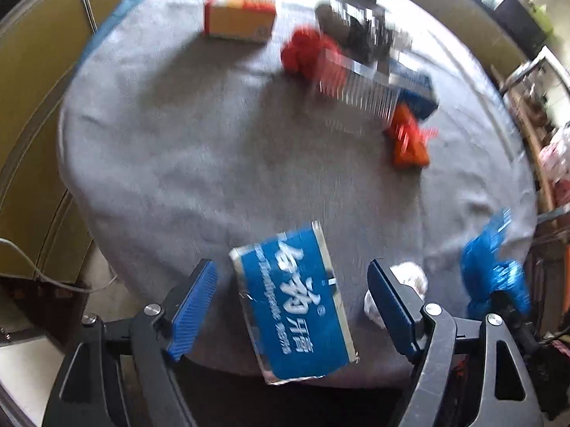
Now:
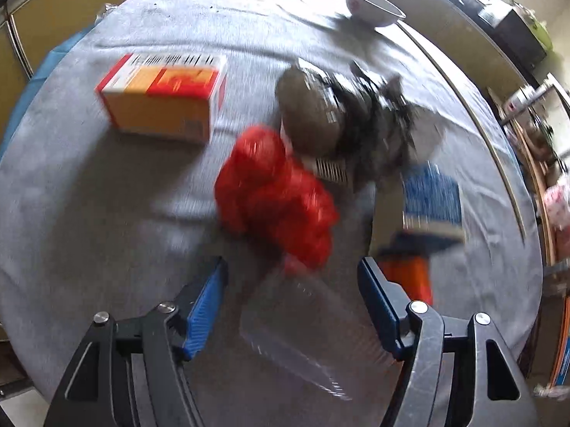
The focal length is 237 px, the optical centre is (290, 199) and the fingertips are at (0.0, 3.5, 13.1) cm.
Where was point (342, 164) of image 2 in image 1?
[350, 50]
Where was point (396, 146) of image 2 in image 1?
[383, 45]
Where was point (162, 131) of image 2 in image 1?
[240, 34]
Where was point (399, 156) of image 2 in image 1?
[384, 49]
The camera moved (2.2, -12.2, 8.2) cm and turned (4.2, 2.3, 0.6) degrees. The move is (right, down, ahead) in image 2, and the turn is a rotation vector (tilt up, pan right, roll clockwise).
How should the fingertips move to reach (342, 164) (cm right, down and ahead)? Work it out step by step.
Match in image 1: (350, 50)
Lens distortion: too large to triangulate
Estimated depth ≈ 14.2 cm
Right of the camera = (x - centre x) × depth / focal length = (342 - 290) × 14.2 / 237 = 3.1 cm
Down from the camera = (y - centre y) × depth / focal length = (164 - 199) × 14.2 / 237 = -2.1 cm
From the fingertips = (right, down, depth) - fingertips = (3.1, -2.1, 14.2) - (0.0, 3.5, 13.1) = (3.1, -5.6, 1.1) cm
Between the fingers? no
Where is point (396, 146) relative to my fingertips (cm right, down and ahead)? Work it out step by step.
Match in image 1: (383, 45)
Lens distortion: too large to triangulate
Estimated depth ≈ 14.1 cm
Right of the camera ≈ 6.9 cm
Down from the camera ≈ -3.5 cm
From the fingertips = (right, down, depth) - fingertips = (6.9, -3.5, 14.1) - (0.0, 3.5, 13.1) = (6.9, -7.0, 1.0) cm
Between the fingers? no
